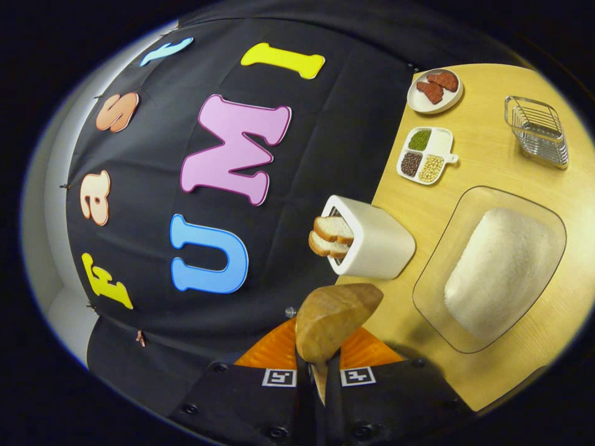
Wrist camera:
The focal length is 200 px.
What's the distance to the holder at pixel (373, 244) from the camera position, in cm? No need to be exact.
About 34 centimeters from the camera.
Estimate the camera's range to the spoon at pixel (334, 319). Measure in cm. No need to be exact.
It's roughly 7 centimeters from the lens.
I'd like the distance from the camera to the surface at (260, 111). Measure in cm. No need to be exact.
Estimated at 51 centimeters.
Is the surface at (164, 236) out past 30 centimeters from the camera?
yep
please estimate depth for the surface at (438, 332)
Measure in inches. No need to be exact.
Depth: 9 inches.
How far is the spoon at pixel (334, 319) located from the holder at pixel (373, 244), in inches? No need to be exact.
Straight line: 11 inches.
